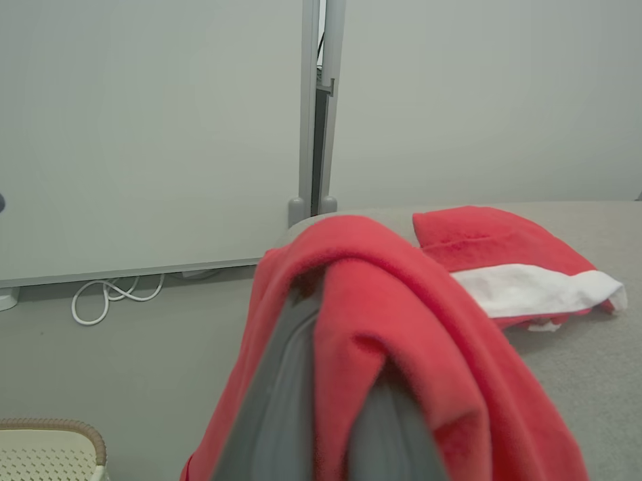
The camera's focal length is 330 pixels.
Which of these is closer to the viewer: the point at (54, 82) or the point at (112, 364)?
The point at (54, 82).
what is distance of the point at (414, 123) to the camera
74.8 cm.
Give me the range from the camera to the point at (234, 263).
85.0 cm.
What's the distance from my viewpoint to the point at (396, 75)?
68.5 cm.
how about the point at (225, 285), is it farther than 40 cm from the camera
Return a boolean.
True
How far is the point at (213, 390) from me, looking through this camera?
62.8 cm.
